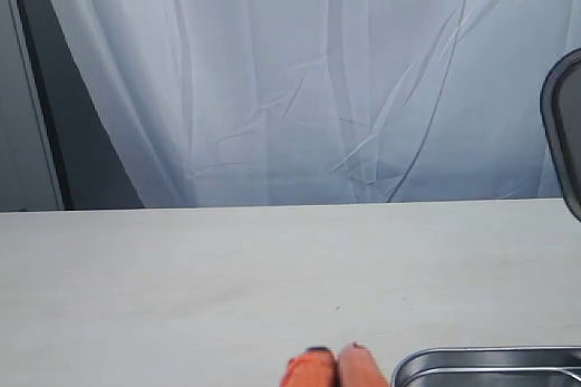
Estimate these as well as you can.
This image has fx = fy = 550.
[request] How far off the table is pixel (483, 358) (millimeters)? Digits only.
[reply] 59
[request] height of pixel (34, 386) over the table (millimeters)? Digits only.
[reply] 0
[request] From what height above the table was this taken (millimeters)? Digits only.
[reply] 282
